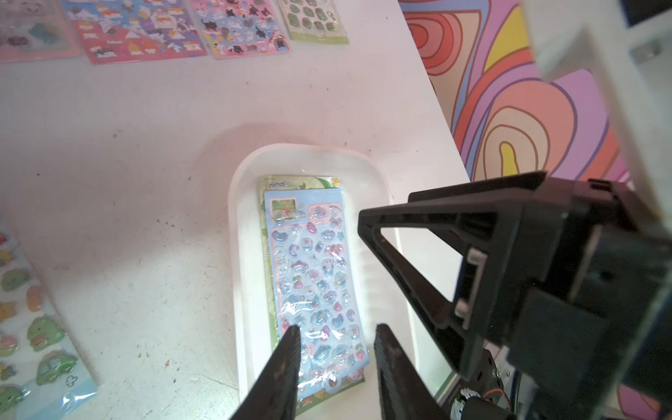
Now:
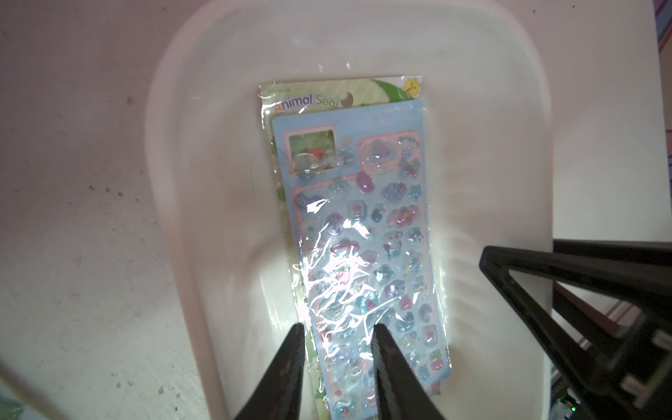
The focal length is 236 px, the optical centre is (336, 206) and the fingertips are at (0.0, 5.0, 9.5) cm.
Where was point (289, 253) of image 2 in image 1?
[264, 267]
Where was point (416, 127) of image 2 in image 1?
[338, 201]
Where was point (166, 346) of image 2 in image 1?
[178, 327]
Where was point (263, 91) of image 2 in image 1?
[261, 179]
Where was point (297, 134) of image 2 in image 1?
[276, 200]
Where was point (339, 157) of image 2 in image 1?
[297, 213]
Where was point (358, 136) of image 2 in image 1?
[308, 203]
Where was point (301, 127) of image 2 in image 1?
[278, 197]
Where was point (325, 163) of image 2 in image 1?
[290, 216]
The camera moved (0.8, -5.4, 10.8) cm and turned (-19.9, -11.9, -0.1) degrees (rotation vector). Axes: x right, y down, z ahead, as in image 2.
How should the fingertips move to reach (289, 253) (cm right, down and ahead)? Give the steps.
Same point in image 1: (264, 267)
Lens distortion: small
With the camera's turn undone = (264, 267) rotated by (19.9, 11.9, 0.1) degrees = (317, 183)
Parallax in y = 183 − 253 = -70 px
Pixels from centre = 183 − 206 = -23 px
Depth = (focal length × move down − pixels from centre × move ahead) / parallax = (236 × (-5.4) − (-23) × 10.8) / (-70) = (-1274.4 − (-248.4)) / (-70) = -1026 / (-70) = 14.7 cm
Right of the camera ≈ -2.9 cm
Down from the camera ≈ 2.7 cm
Offset = (right, down, depth) − fingertips = (-2.9, 2.7, 14.7) − (0.0, 5.0, 9.5) = (-2.9, -2.3, 5.2) cm
Between the fingers? no
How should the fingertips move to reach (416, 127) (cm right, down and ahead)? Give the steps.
Same point in image 1: (338, 201)
Lens distortion: small
With the camera's turn undone = (338, 201) rotated by (19.9, 11.9, 0.1) degrees = (390, 113)
Parallax in x = 390 − 416 = -26 px
Pixels from centre = 390 − 336 = 54 px
Depth = (focal length × move right − pixels from centre × move ahead) / parallax = (236 × 0.8 − 54 × 10.8) / (-26) = (188.8 − 583.2) / (-26) = -394.4 / (-26) = 15.2 cm
Right of the camera ≈ 5.2 cm
Down from the camera ≈ -4.8 cm
Offset = (right, down, depth) − fingertips = (5.2, -4.8, 15.2) − (0.0, 5.0, 9.5) = (5.2, -9.8, 5.7) cm
Between the fingers? no
